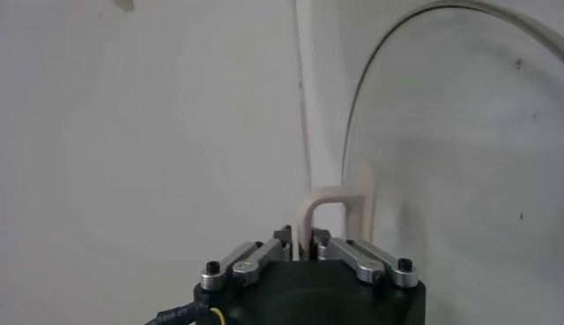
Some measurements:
the spot at <271, 177>/the spot at <321, 46> closer to camera	spot at <321, 46>
the spot at <271, 177> to the spot at <278, 88> straight line (metres)	0.159
nearer of the spot at <130, 264> and the spot at <494, 298>	spot at <494, 298>
farther from camera (the spot at <408, 86> vs the spot at <129, 114>)	spot at <129, 114>
viewer distance to the spot at <278, 88> (metres)	0.513
